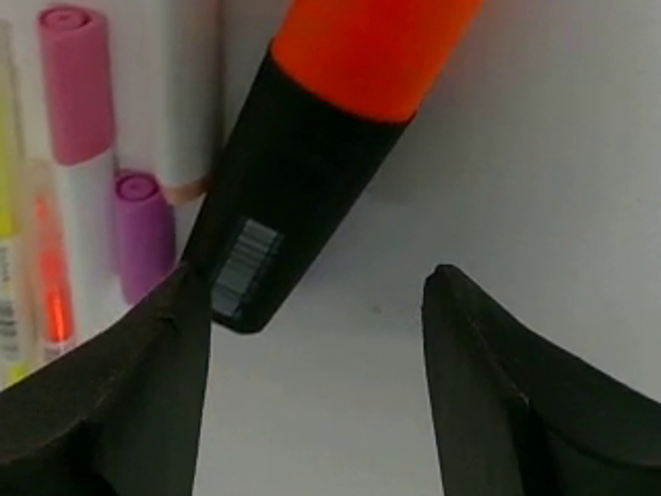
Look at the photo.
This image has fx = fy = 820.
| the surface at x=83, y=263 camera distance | 188 mm |
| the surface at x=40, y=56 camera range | 156 mm |
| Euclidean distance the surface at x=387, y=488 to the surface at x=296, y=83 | 138 mm |
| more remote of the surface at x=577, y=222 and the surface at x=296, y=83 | the surface at x=577, y=222 |
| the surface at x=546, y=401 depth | 85 mm |
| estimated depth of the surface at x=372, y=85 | 127 mm |
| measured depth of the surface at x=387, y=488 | 231 mm |
